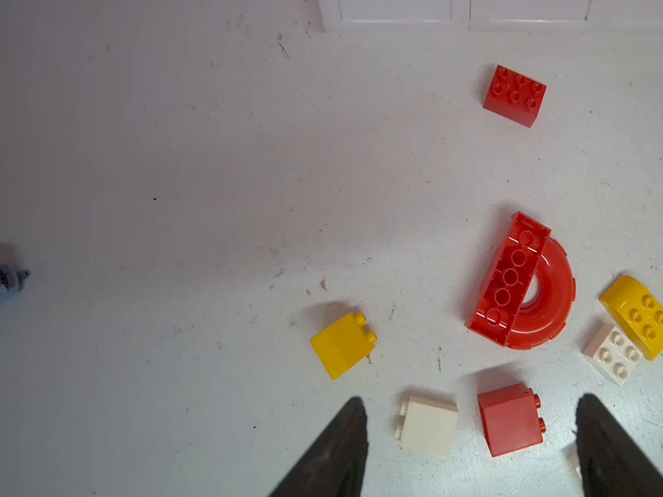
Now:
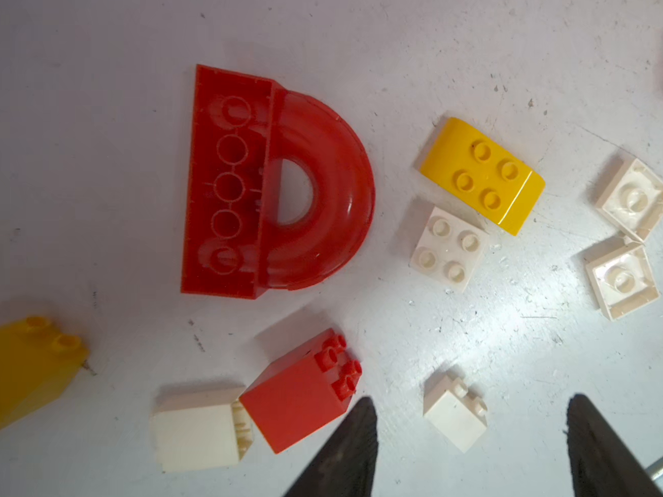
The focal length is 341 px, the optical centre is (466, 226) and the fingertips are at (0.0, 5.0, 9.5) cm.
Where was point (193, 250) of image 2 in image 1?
[481, 306]
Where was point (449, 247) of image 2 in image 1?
[619, 353]
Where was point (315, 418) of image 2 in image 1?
[524, 439]
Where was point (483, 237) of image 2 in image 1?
[639, 354]
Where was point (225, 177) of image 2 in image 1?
[510, 271]
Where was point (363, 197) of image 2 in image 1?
[568, 305]
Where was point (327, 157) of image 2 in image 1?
[555, 276]
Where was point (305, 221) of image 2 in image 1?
[529, 309]
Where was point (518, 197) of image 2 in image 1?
out of view
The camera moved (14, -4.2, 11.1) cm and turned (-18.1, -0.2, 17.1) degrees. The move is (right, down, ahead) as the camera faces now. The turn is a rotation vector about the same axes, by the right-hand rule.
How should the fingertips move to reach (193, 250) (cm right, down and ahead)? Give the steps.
Same point in image 1: (481, 306)
Lens distortion: small
With the camera's turn undone = (481, 306) rotated by (18.1, 0.2, -17.1) degrees = (488, 190)
Shift in x = 488 - 193 = 295 px
Pixels from centre = 488 - 466 = 22 px
Depth = (focal length * move right - pixels from centre * move ahead) / shift = (341 * 14 - 22 * 11.1) / 295 = (4774 - 244.2) / 295 = 4529.8 / 295 = 15.4 cm
Right of the camera = (x - centre x) * depth / focal length = (193 - 466) * 15.4 / 341 = -12.3 cm
Down from the camera = (y - centre y) * depth / focal length = (250 - 226) * 15.4 / 341 = 1.1 cm
From the fingertips = (right, down, depth) - fingertips = (-12.3, 1.1, 15.4) - (0.0, 5.0, 9.5) = (-12.3, -3.9, 5.9) cm
Would closing now pinch that exact spot? no
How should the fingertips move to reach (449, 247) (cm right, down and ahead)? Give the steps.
Same point in image 1: (619, 353)
Lens distortion: small
With the camera's turn undone = (619, 353) rotated by (18.1, 0.2, -17.1) degrees = (628, 194)
Shift in x = 628 - 449 = 179 px
Pixels from centre = 628 - 466 = 162 px
Depth = (focal length * move right - pixels from centre * move ahead) / shift = (341 * 14 - 162 * 11.1) / 179 = (4774 - 1798.2) / 179 = 2975.8 / 179 = 16.6 cm
Right of the camera = (x - centre x) * depth / focal length = (449 - 466) * 16.6 / 341 = -0.8 cm
Down from the camera = (y - centre y) * depth / focal length = (247 - 226) * 16.6 / 341 = 1.0 cm
From the fingertips = (right, down, depth) - fingertips = (-0.8, 1.0, 16.6) - (0.0, 5.0, 9.5) = (-0.8, -4.0, 7.1) cm
Would closing now pinch that exact spot? no
